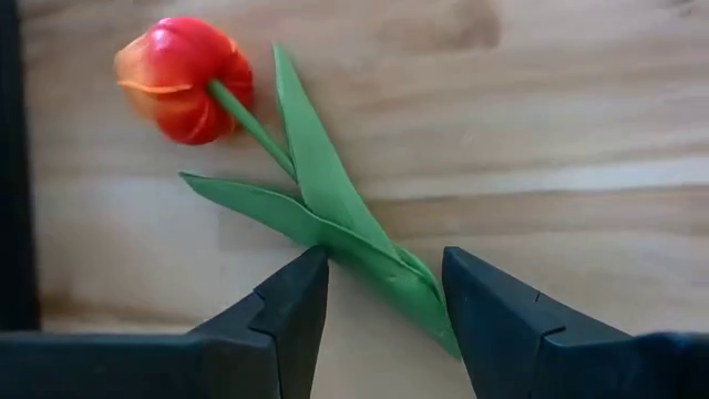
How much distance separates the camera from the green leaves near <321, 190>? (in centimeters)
10.8 centimeters

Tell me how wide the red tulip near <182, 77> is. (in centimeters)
3.3 centimeters

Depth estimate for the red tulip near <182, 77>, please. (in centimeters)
9.6 centimeters

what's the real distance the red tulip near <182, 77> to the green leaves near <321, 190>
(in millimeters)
49 millimeters

